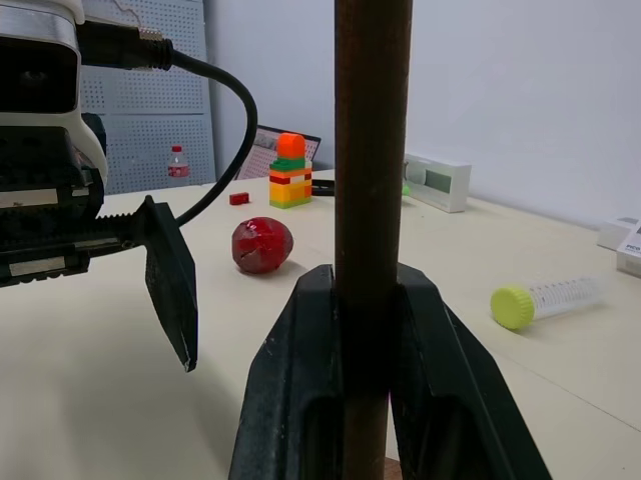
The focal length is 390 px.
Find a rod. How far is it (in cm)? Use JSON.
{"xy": [373, 27], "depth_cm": 6.3}
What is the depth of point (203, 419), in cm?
21.9
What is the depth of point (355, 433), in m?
0.085
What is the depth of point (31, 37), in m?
0.118
